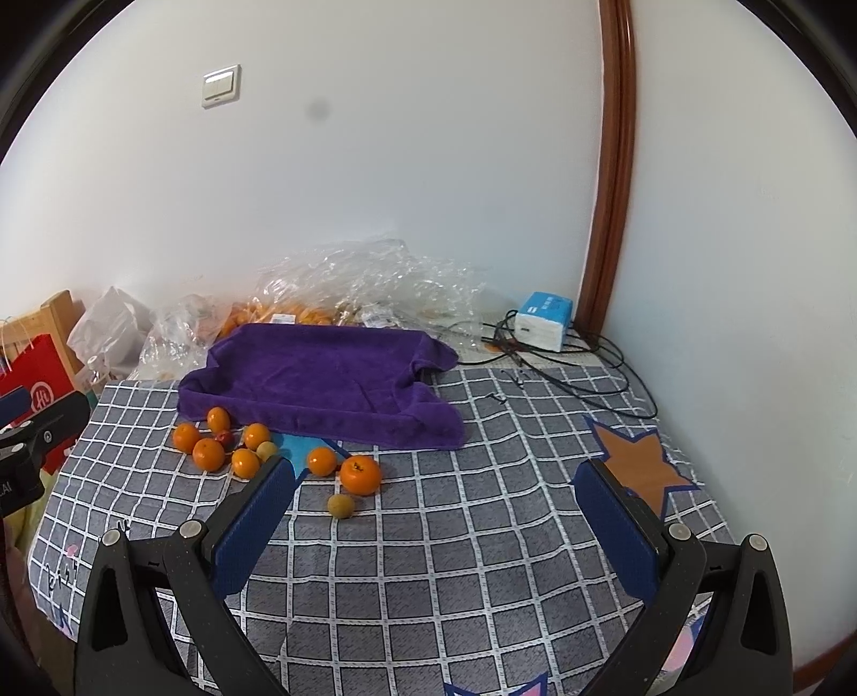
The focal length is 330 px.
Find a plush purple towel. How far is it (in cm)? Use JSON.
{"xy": [337, 383], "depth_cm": 44.9}
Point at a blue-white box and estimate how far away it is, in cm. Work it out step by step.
Position in the image: (542, 320)
Edges: (517, 312), (568, 327)
Size in the image = √((568 - 517)² + (327 - 312)²) = 53 px
True size ≈ 9.2 cm
Depth = focal length × true size / size in the image = 330 × 9.2 / 53 = 57.3 cm
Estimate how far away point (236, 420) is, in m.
0.361
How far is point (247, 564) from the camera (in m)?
0.067
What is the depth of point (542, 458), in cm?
34.6
